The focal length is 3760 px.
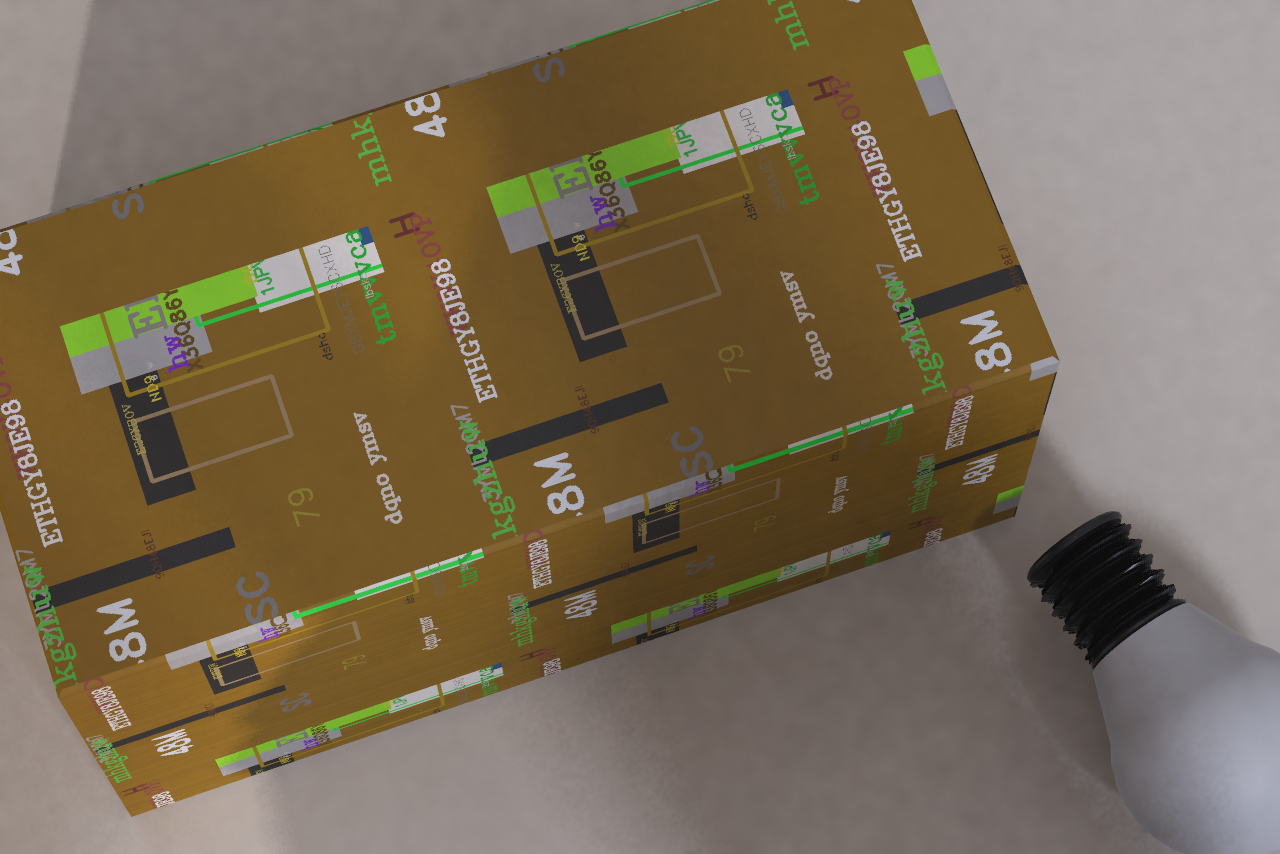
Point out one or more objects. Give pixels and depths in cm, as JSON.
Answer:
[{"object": "bulb", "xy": [1171, 695], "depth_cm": 51.9}]

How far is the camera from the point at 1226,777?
51.3cm

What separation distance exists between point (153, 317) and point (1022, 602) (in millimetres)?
140

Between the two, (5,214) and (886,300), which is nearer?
(886,300)

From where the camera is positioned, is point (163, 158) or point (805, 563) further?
point (163, 158)

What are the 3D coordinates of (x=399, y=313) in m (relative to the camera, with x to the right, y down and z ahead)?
(-0.032, -0.015, 0.493)

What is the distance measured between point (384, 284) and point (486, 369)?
1.8 centimetres

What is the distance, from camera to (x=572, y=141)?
1.643ft

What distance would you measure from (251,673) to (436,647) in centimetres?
3.0

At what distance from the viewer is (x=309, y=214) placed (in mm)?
498

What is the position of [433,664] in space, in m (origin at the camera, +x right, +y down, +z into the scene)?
(-0.029, 0.033, 0.522)

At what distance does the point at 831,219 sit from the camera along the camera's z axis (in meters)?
0.497

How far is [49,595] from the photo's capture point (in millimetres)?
481

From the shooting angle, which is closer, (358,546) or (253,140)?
(358,546)

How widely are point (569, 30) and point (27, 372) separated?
4.99 inches

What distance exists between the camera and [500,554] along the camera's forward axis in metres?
0.485

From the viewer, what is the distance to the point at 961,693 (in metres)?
0.548

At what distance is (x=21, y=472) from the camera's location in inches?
19.16
